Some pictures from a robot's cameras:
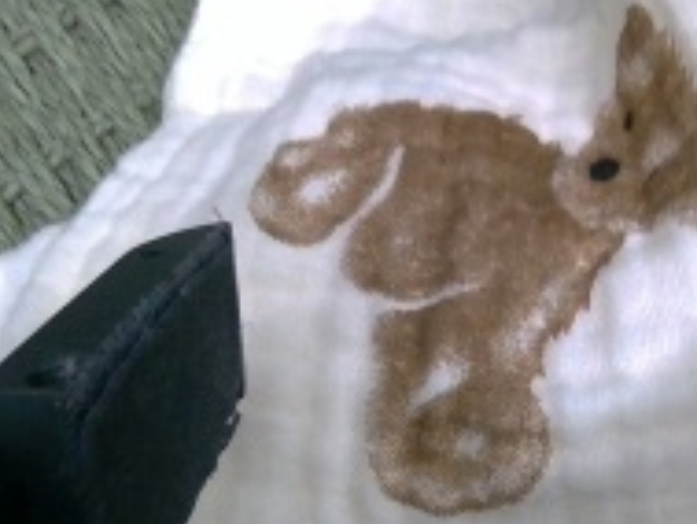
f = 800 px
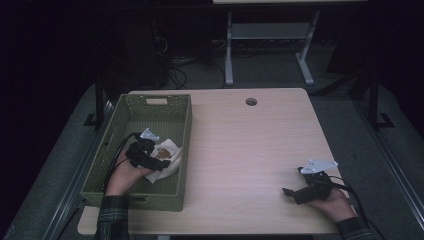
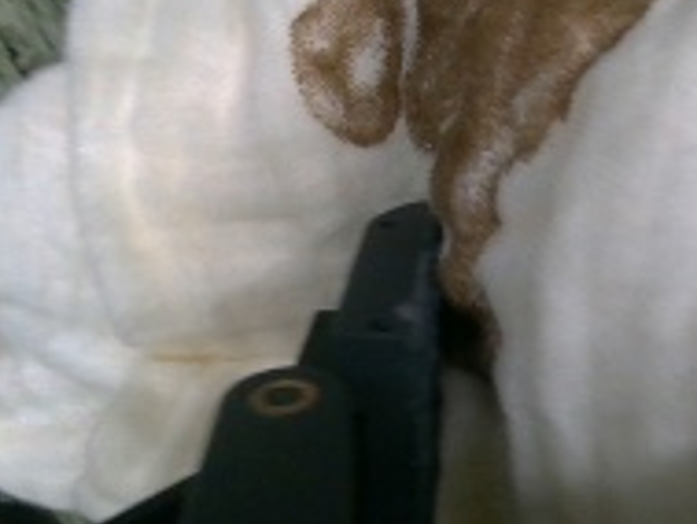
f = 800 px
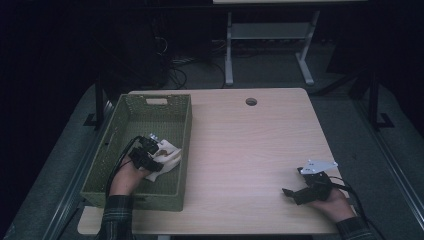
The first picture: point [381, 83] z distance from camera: 0.156 m.
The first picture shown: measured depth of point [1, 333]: 0.155 m.
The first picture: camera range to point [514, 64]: 0.154 m.
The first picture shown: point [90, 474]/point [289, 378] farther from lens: Point [289, 378].
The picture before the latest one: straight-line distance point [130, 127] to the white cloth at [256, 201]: 0.018 m.
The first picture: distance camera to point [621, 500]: 0.116 m.
